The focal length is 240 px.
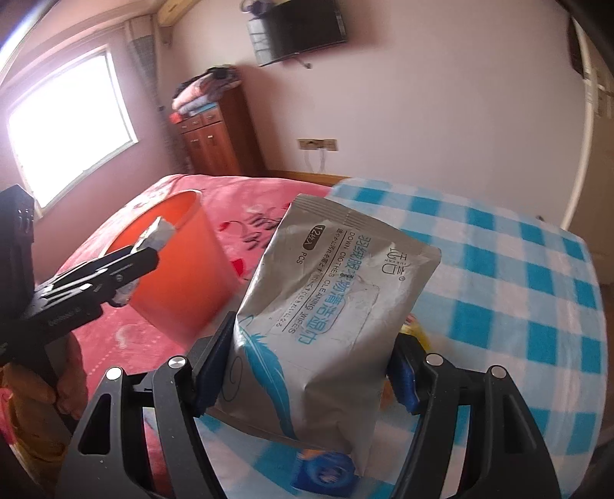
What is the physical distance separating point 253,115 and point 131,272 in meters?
2.110

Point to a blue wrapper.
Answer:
[326, 471]

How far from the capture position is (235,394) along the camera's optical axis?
82mm

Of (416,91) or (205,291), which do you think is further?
(416,91)

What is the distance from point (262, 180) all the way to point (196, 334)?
2.275 feet

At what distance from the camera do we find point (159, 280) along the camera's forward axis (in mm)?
247

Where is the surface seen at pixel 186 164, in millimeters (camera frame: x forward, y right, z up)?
(2368, -1438, 1051)

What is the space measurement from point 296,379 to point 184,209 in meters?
0.388

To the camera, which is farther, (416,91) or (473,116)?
(416,91)

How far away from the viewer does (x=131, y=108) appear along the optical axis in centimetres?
163.5

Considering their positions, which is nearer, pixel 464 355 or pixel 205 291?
pixel 464 355

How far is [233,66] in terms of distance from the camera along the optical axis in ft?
4.715

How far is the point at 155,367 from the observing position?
1.240ft

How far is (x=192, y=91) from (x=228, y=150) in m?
0.640

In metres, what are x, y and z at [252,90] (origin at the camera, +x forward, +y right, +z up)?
(1.599, -0.478, 1.374)

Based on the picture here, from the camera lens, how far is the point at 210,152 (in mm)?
2004

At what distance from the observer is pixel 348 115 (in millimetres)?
1349

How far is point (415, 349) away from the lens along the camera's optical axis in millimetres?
84
